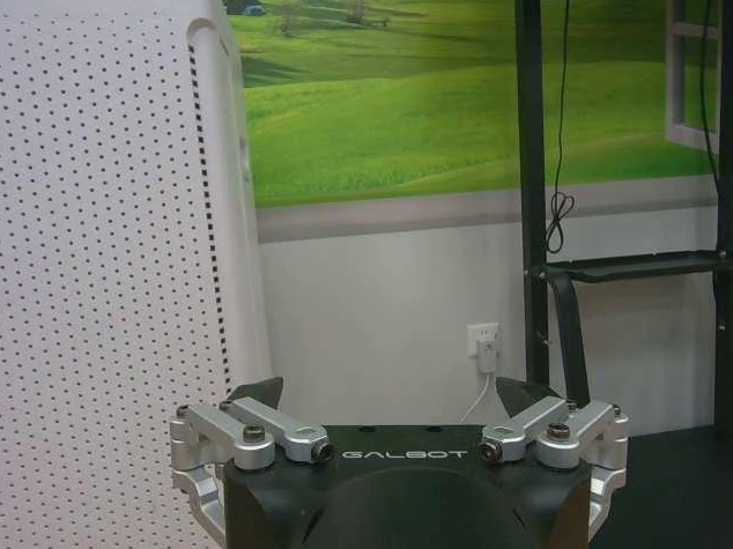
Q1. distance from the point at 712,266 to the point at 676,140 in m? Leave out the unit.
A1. 0.375

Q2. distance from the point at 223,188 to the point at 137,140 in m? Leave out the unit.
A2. 0.098

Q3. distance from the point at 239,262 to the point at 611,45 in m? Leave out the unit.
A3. 0.954

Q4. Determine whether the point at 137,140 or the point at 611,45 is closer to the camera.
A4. point at 137,140

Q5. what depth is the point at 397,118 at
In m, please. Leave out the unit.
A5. 0.868

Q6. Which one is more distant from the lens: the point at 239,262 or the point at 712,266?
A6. point at 712,266

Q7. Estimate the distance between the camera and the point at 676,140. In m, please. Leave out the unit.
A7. 0.945

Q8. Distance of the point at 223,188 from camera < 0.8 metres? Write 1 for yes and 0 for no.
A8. 1

